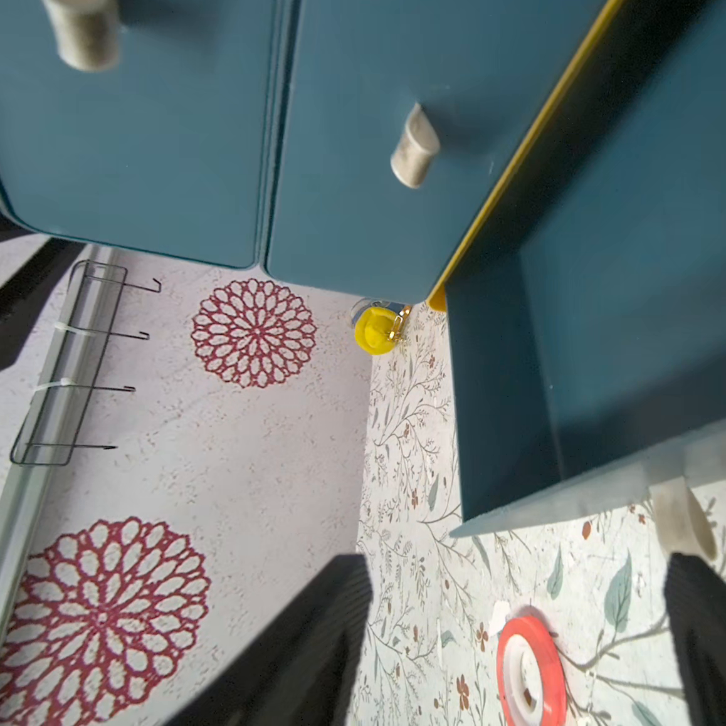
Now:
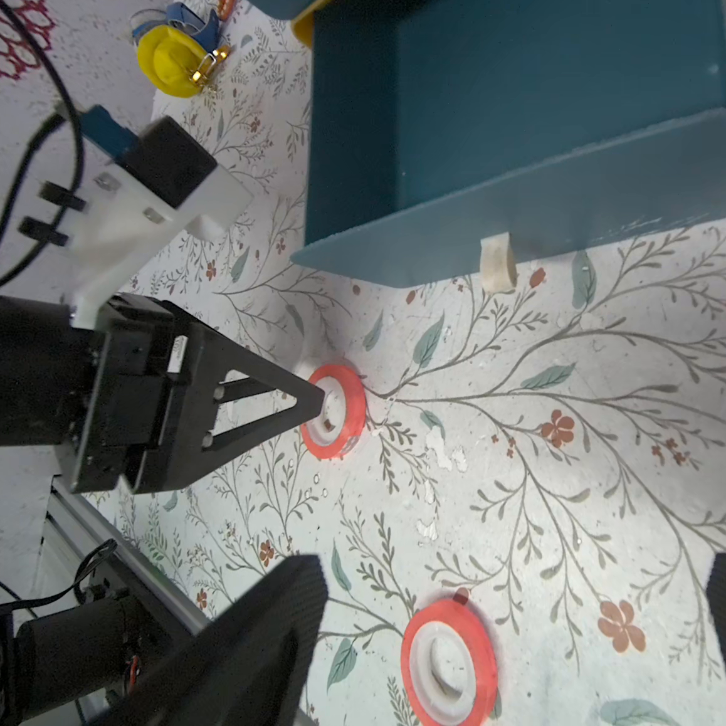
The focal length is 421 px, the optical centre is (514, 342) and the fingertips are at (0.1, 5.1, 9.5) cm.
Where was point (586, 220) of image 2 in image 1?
out of view
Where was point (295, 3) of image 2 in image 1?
[428, 284]
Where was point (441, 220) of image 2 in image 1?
[599, 484]
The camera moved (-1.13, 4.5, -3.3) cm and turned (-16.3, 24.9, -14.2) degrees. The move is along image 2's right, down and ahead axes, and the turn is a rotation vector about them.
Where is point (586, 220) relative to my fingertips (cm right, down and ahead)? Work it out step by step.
In image 1: out of view, so can't triangulate
Depth: about 16.5 cm
Right of the camera: about 2.8 cm
Down from the camera: about -4.4 cm
Offset = (right, down, depth) - fingertips = (2.8, -4.4, 16.5) - (0.1, 5.1, 9.5) = (2.7, -9.5, 7.0) cm
Would closing now pinch that exact spot? no
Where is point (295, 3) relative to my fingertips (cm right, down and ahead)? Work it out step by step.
In image 1: (428, 284)
Lens distortion: small
With the camera's turn undone = (428, 284) rotated by (16.3, -24.9, 14.2) degrees = (224, 69)
Shift in x = 224 - 295 = -71 px
Pixels from centre = 224 - 514 = -290 px
Depth = (focal length * move right - pixels from centre * move ahead) / shift = (421 * (-1.13) - (-290) * (-3.3)) / (-71) = (-475.73 - 957) / (-71) = -1432.73 / (-71) = 20.2 cm
Right of the camera: about -10.6 cm
Down from the camera: about -15.2 cm
Offset = (right, down, depth) - fingertips = (-10.6, -15.2, 20.2) - (0.1, 5.1, 9.5) = (-10.7, -20.3, 10.7) cm
Would closing now pinch that exact spot? no
